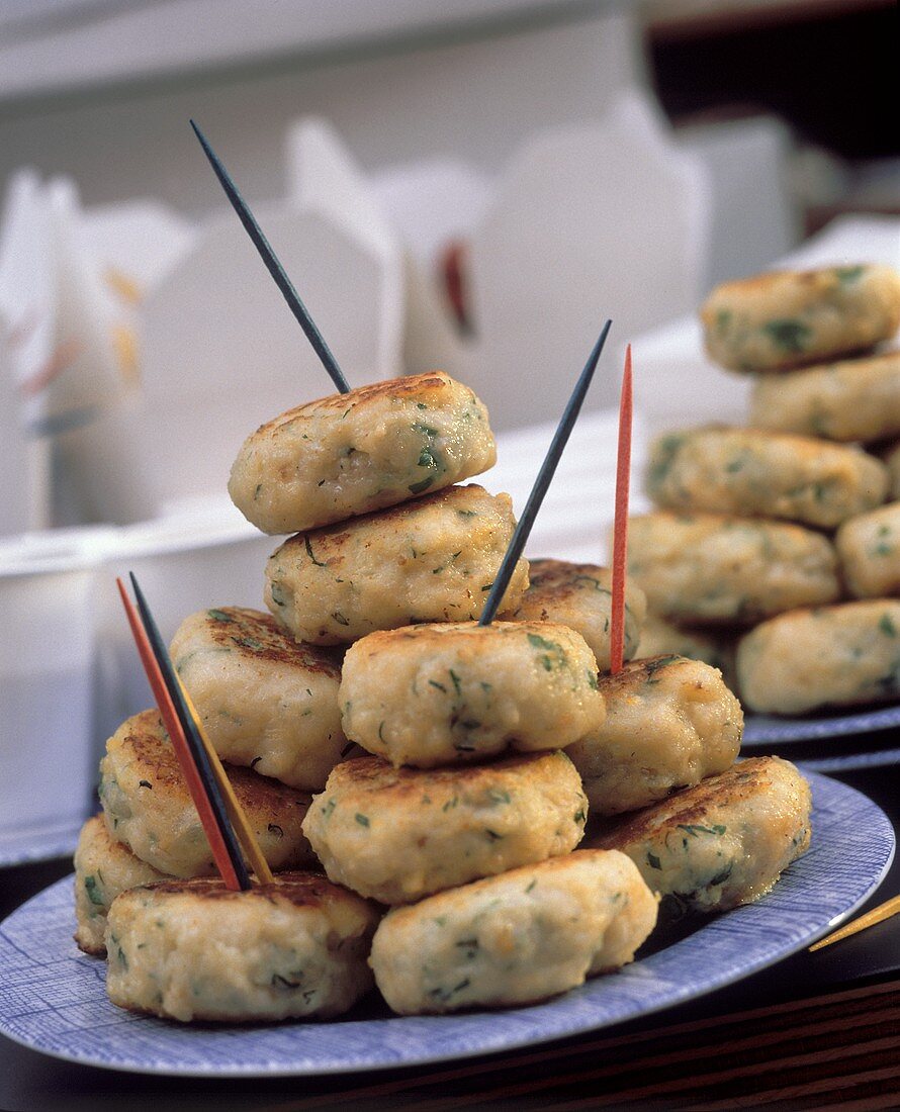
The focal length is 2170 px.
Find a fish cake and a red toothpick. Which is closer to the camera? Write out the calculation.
Fish cake: at (513, 934), depth: about 33.0 cm
Red toothpick: at (621, 520), depth: about 38.4 cm
Comparison: 33.0 < 38.4
Closer to the camera: fish cake
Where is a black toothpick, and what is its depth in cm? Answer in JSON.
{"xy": [191, 736], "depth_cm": 36.2}
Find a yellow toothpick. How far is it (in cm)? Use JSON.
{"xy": [232, 802], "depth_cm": 36.4}
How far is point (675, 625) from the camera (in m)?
0.54
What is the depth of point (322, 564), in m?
0.38
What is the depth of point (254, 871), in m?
0.37
